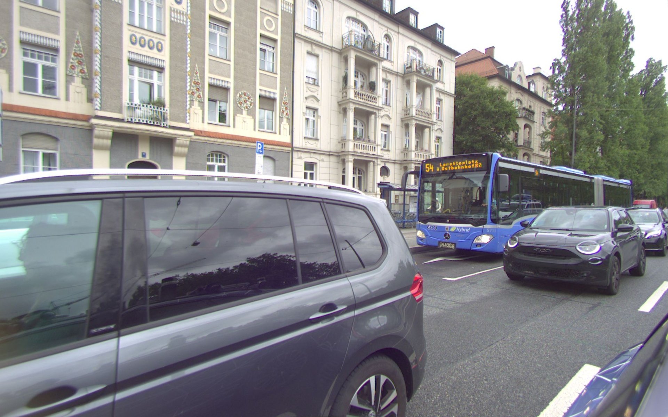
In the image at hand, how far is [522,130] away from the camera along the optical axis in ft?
149

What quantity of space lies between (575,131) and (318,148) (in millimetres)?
31507

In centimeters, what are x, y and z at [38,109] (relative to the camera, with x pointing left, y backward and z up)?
(1262, -1498, 395)

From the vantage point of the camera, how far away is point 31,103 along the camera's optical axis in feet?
48.8

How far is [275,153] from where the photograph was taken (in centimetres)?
2285

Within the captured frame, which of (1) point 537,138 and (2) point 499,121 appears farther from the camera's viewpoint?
(1) point 537,138

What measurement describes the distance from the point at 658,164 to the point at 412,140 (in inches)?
2703

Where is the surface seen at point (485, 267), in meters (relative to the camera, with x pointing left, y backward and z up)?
(-3.81, -8.40, -1.46)

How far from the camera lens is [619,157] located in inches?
1570

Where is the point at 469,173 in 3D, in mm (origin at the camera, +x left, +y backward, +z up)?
(-3916, -9639, 819)

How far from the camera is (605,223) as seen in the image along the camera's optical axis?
7.21 metres

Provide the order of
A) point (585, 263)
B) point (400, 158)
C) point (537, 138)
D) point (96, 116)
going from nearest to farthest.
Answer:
point (585, 263) → point (96, 116) → point (400, 158) → point (537, 138)

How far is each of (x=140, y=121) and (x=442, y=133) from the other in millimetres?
28036

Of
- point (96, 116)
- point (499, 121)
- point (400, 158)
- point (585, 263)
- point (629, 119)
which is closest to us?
point (585, 263)

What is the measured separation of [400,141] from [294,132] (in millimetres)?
11496

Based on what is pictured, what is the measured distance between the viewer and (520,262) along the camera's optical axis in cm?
668

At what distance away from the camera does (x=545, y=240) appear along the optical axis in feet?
20.3

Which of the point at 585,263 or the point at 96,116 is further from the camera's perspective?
the point at 96,116

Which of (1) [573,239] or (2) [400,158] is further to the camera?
(2) [400,158]

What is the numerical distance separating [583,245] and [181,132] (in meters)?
17.7

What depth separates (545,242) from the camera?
6.15 metres

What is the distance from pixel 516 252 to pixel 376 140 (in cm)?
2161

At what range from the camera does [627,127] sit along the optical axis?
160 feet
